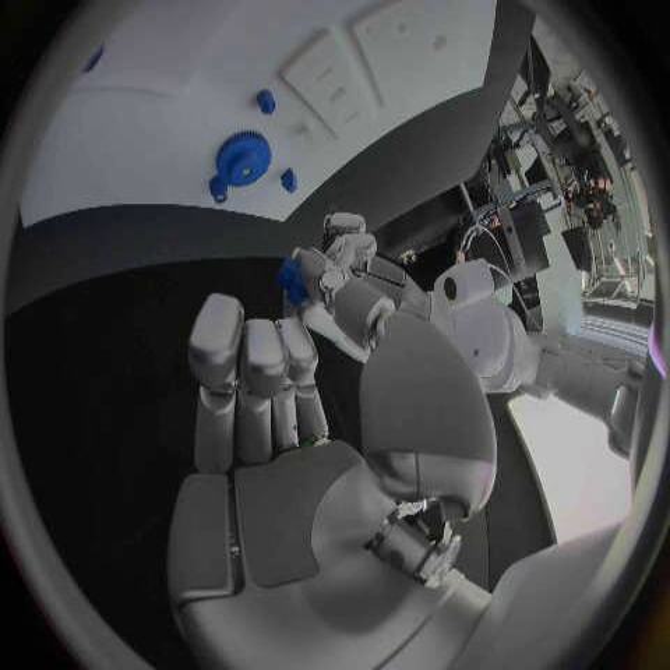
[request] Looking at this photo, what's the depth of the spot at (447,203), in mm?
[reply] 1090
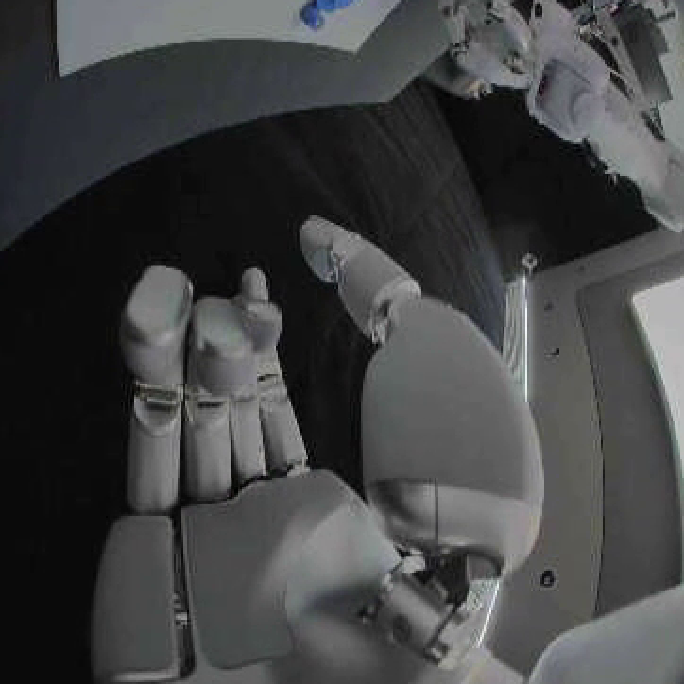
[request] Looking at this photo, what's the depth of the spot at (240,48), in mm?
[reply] 174
